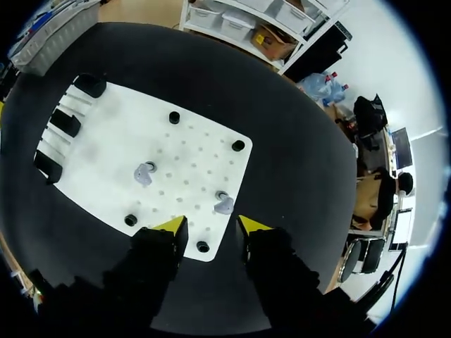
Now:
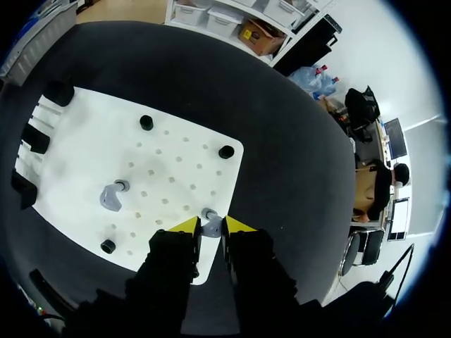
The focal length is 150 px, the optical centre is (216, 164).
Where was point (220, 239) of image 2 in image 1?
[230, 217]
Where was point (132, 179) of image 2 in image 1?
[160, 163]
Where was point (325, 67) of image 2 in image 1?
[335, 74]
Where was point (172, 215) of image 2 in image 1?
[191, 195]
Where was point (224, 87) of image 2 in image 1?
[238, 92]
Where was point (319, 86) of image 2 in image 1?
[329, 93]
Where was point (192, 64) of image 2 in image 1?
[211, 70]
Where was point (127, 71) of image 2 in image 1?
[154, 72]
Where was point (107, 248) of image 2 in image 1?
[130, 221]
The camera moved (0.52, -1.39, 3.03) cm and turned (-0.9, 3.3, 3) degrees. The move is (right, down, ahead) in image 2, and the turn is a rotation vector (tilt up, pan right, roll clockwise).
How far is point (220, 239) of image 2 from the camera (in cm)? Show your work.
In image 1: (230, 217)
Lens distortion: too large to triangulate
Depth by eye ~ 13.4 cm
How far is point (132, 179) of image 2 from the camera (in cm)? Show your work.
In image 1: (160, 163)
Lens distortion: too large to triangulate
Depth by eye ~ 11.6 cm
